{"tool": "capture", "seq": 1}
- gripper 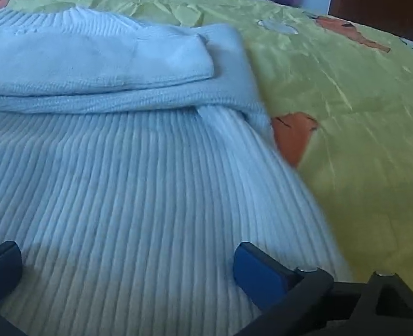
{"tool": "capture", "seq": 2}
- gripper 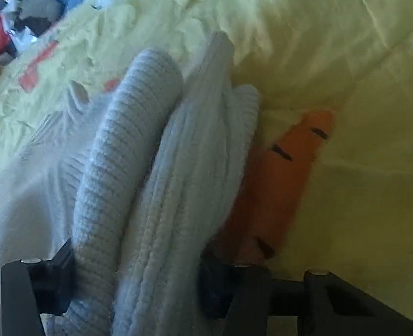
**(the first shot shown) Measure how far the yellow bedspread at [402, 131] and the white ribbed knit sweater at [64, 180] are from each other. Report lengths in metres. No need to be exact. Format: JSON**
{"estimate_m": 0.27}

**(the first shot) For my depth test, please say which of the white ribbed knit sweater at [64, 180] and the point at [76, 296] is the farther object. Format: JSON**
{"estimate": "white ribbed knit sweater at [64, 180]"}

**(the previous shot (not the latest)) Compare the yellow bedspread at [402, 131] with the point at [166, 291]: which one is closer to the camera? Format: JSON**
{"estimate": "point at [166, 291]"}

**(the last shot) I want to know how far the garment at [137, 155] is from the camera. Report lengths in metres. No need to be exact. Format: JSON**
{"estimate_m": 0.12}

